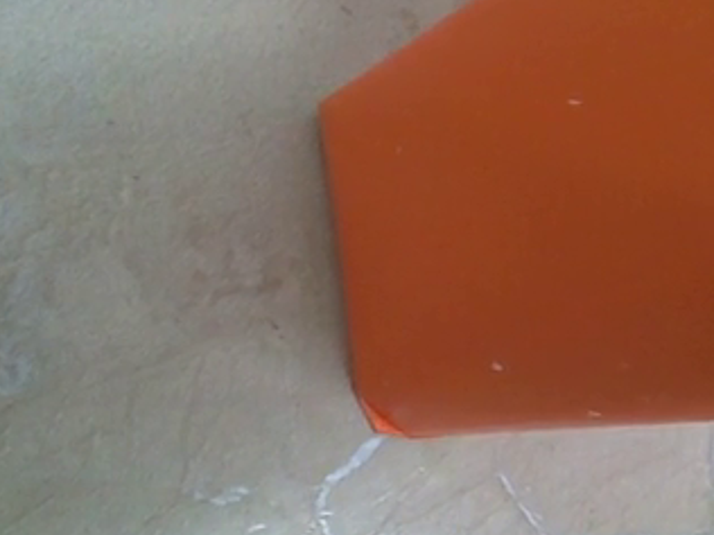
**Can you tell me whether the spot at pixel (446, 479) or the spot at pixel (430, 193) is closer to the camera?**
The spot at pixel (430, 193).

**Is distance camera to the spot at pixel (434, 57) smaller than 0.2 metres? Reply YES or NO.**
YES.

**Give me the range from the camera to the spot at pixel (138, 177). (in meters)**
0.169 metres.

